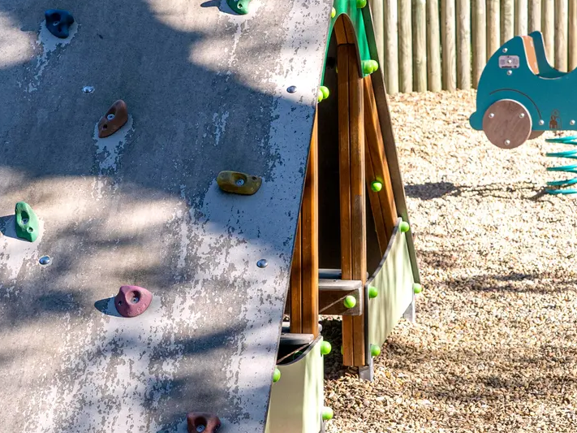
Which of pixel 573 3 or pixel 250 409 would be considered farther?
pixel 573 3

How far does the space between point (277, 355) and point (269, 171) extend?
0.58 m

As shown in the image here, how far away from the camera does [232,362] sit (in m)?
3.80

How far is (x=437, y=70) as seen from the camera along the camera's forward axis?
1288cm

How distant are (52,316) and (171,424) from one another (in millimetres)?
530

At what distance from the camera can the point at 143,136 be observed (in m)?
4.21

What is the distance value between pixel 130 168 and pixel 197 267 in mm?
430

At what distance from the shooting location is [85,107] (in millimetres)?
4312

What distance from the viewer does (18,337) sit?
3.97 m

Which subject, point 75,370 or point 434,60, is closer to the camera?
point 75,370

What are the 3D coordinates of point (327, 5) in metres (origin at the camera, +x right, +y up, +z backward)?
(0.13, 0.71, -4.33)

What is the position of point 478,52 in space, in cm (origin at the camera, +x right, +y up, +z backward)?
(191, 164, -1288)

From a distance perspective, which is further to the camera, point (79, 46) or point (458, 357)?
point (458, 357)

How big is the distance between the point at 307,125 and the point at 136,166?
1.84 ft

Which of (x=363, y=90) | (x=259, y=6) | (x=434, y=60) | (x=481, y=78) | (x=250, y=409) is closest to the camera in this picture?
(x=250, y=409)

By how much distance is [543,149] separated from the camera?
34.8 ft

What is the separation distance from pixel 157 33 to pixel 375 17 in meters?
8.46

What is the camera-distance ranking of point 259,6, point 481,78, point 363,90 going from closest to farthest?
point 259,6 < point 363,90 < point 481,78

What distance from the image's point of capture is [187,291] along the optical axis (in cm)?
394

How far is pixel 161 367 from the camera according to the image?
12.6ft

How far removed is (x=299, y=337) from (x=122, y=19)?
4.06 ft

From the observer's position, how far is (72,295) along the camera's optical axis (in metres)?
3.99

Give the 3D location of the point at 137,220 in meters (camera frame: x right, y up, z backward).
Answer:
(-0.47, -0.01, -4.08)
